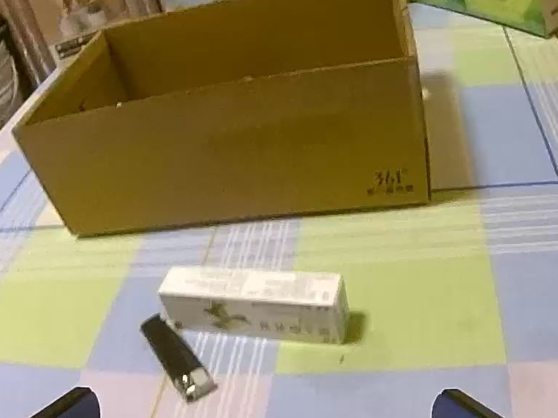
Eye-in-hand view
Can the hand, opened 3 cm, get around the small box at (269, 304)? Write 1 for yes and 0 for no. 0
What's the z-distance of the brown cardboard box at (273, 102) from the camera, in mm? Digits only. 371
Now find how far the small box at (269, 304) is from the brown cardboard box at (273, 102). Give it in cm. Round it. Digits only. 14
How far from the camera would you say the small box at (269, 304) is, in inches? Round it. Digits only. 13
